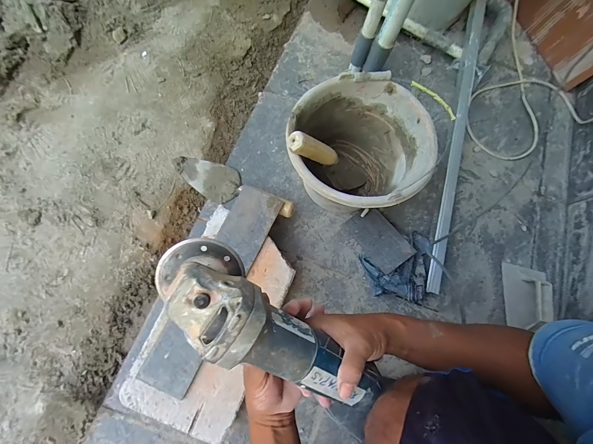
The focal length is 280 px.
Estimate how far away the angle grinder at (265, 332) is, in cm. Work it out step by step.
Opposite edges: (166, 252), (355, 406)
True size ≈ 24.8 cm
Apparent size = √((355 - 166)² + (406 - 252)²) = 244 px
Distance = focal length · true size / apparent size = 280 · 24.8 / 244 = 28.5 cm
